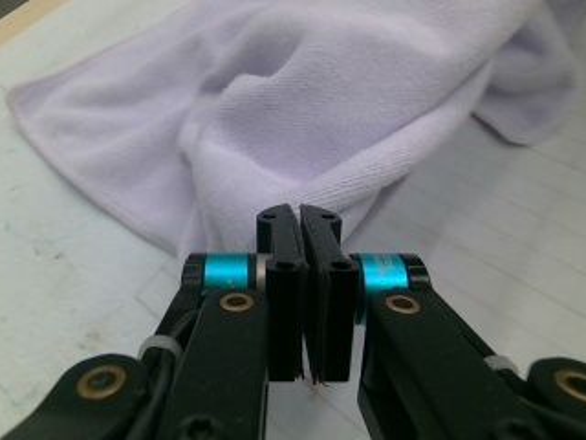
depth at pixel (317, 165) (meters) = 0.174
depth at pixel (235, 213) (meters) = 0.159
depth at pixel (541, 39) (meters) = 0.223
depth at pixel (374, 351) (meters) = 0.073
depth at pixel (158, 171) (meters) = 0.235
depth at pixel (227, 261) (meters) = 0.088
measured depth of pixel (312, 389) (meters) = 0.173
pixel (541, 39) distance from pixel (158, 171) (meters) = 0.224
